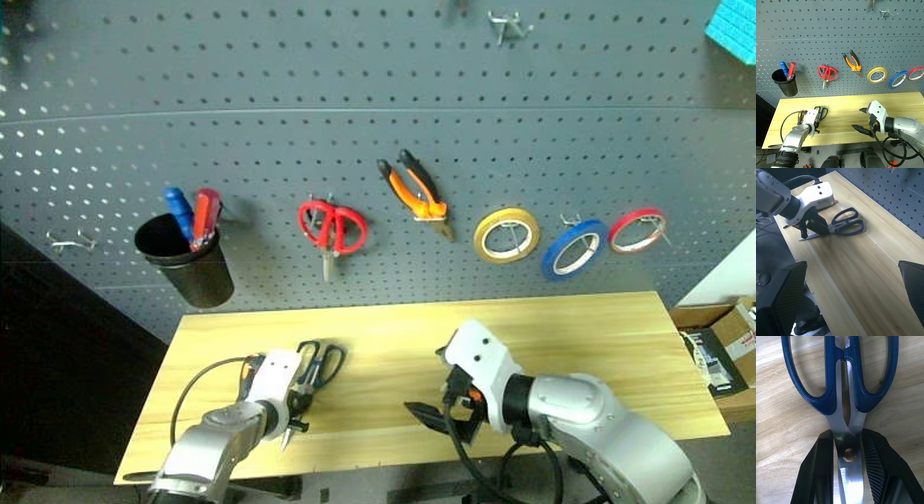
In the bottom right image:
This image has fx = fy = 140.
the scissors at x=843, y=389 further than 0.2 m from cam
No
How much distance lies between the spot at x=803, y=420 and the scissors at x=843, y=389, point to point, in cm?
4.0 cm
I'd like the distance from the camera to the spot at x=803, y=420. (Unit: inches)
4.2 in
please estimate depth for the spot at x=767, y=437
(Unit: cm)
11.0 cm
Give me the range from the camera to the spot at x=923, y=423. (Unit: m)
0.104 m
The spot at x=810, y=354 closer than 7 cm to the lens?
No
